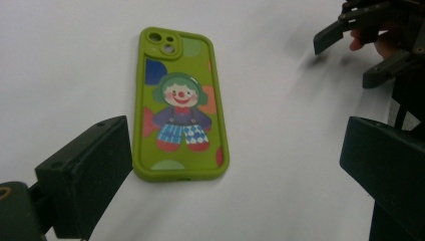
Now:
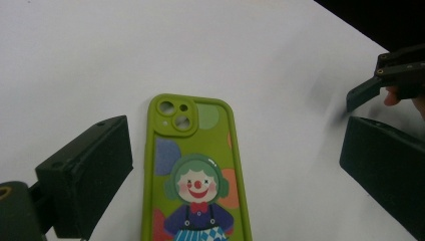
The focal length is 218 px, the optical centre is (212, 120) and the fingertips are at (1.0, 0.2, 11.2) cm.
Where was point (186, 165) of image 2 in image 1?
[171, 80]
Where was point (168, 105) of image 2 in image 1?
[157, 37]
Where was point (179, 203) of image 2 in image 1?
[165, 105]
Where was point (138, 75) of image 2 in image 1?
[131, 15]
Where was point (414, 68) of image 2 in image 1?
[370, 10]
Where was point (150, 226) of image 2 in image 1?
[141, 118]
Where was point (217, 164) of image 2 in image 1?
[198, 81]
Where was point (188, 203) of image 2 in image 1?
[173, 106]
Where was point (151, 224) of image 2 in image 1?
[142, 117]
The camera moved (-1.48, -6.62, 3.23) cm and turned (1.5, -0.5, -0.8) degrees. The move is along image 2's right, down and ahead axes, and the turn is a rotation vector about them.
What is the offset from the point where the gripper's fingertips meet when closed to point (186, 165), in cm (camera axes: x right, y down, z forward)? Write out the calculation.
In image 1: (171, 80)
Lens distortion: small
Without the rotation = (171, 80) rotated by (-1.5, 0.5, 0.8) degrees = (174, 85)
Shift in y = 85 − 165 = -80 px
Pixels from centre = 85 − 120 = -35 px
Depth = (focal length × move down − pixels from centre × move ahead) / shift = (218 × (-6.62) − (-35) × 3.23) / (-80) = (-1443.16 − (-113.05)) / (-80) = -1330.11 / (-80) = 16.6 cm
Right of the camera = (x − centre x) × depth / focal length = (186 − 212) × 16.6 / 218 = -2.0 cm
Down from the camera = (y − centre y) × depth / focal length = (165 − 120) × 16.6 / 218 = 3.4 cm
From the fingertips = (right, down, depth) − fingertips = (-2.0, 3.4, 16.6) − (1.0, 0.2, 11.2) = (-3.0, 3.2, 5.4) cm
Between the fingers? no
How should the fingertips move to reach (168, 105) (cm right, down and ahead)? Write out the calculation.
In image 1: (157, 37)
Lens distortion: small
Without the rotation = (157, 37) rotated by (-1.5, 0.5, 0.8) degrees = (161, 43)
Shift in y = 43 − 105 = -62 px
Pixels from centre = 43 − 120 = -77 px
Depth = (focal length × move down − pixels from centre × move ahead) / shift = (218 × (-6.62) − (-77) × 3.23) / (-62) = (-1443.16 − (-248.71)) / (-62) = -1194.45 / (-62) = 19.3 cm
Right of the camera = (x − centre x) × depth / focal length = (168 − 212) × 19.3 / 218 = -3.9 cm
Down from the camera = (y − centre y) × depth / focal length = (105 − 120) × 19.3 / 218 = -1.3 cm
From the fingertips = (right, down, depth) − fingertips = (-3.9, -1.3, 19.3) − (1.0, 0.2, 11.2) = (-4.9, -1.5, 8.1) cm
Between the fingers? no
